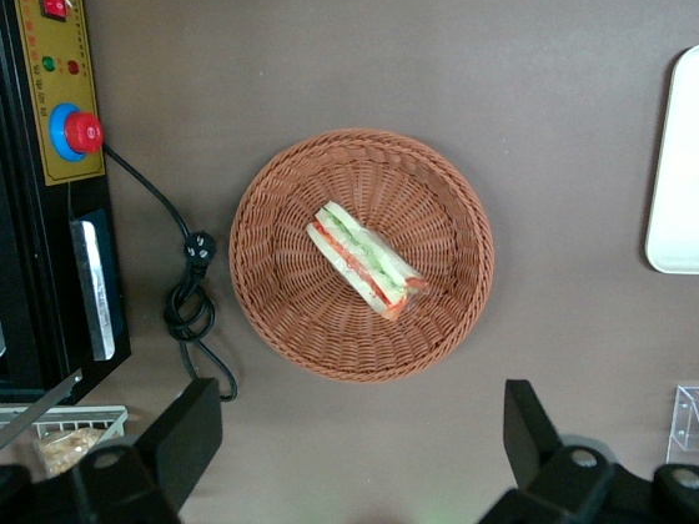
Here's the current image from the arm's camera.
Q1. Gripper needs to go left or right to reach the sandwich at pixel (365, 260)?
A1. left

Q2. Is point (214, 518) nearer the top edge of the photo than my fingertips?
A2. no

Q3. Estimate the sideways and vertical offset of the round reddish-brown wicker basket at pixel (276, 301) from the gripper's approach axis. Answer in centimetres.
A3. 13.6 centimetres to the left, then 9.9 centimetres down

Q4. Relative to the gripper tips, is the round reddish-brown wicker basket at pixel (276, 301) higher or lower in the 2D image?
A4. higher

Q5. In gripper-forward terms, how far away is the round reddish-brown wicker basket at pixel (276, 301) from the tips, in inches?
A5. 15.9 inches

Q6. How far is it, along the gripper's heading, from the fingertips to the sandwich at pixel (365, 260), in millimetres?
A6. 329 millimetres

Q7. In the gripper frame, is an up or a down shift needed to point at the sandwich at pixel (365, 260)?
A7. down

